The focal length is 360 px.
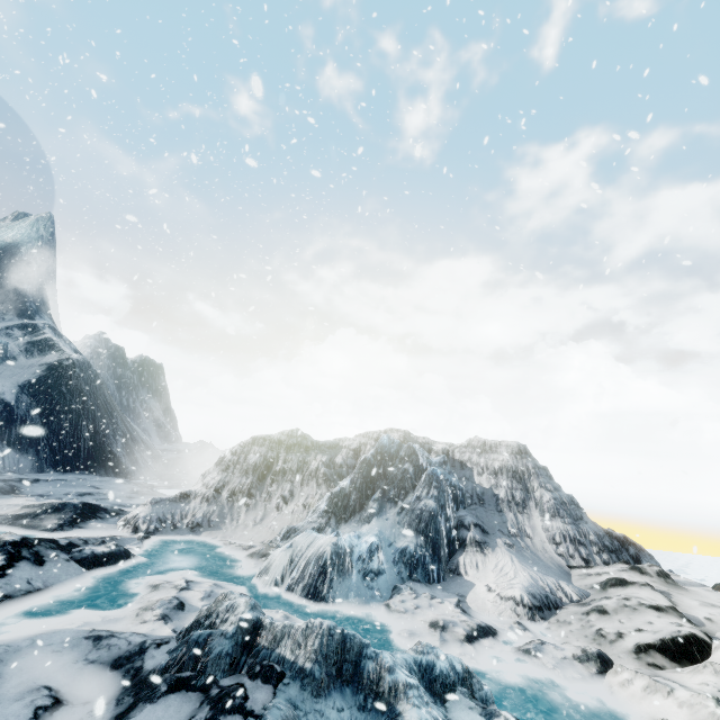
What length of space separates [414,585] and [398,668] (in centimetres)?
634

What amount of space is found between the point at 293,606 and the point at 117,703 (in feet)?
17.1

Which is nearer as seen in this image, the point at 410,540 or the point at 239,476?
the point at 410,540

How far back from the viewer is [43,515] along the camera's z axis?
14766 millimetres

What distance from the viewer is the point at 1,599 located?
26.1 ft

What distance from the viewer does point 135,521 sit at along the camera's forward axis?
15.1m

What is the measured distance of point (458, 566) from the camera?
1288cm

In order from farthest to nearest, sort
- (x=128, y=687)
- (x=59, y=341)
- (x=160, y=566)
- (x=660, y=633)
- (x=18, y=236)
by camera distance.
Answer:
(x=18, y=236), (x=59, y=341), (x=160, y=566), (x=660, y=633), (x=128, y=687)

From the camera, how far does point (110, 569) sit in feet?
35.2

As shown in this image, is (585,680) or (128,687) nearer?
(128,687)

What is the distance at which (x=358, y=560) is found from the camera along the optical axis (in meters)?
11.7

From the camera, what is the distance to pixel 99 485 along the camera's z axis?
25.1 metres

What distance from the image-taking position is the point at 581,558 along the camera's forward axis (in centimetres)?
1394

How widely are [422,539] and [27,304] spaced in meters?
51.4

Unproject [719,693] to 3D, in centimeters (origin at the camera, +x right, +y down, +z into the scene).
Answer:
(649, 602, 650)

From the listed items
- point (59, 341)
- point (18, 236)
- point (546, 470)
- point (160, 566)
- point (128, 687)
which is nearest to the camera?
point (128, 687)

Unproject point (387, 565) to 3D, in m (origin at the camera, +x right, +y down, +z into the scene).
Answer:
(0.92, 6.89, 12.08)

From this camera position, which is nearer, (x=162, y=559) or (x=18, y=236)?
(x=162, y=559)

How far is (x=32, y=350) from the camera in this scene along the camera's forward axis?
36.0 metres

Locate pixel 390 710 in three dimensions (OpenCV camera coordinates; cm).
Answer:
(45, 506, 520)

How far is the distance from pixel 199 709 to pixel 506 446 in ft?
56.6

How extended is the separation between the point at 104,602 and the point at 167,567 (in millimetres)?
3083

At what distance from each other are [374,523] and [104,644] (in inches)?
372
